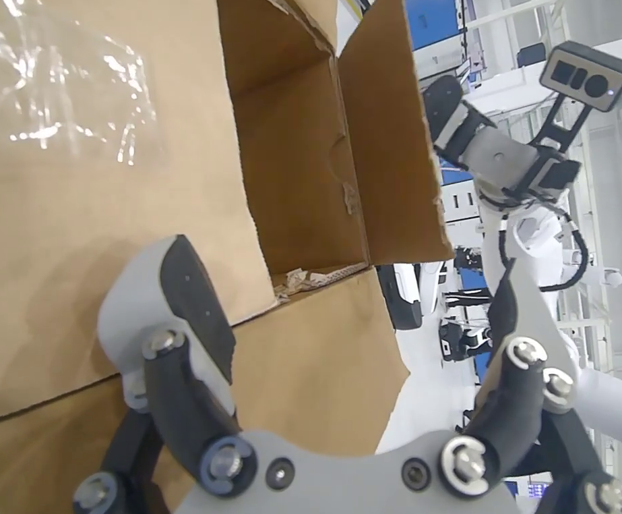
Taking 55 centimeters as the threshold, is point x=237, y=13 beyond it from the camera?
No.
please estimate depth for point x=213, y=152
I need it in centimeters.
15.7 centimeters.
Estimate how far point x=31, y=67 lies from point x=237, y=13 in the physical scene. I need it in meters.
0.230 meters.
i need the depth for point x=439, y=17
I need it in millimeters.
3410 millimeters.
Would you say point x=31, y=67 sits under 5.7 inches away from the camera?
Yes.
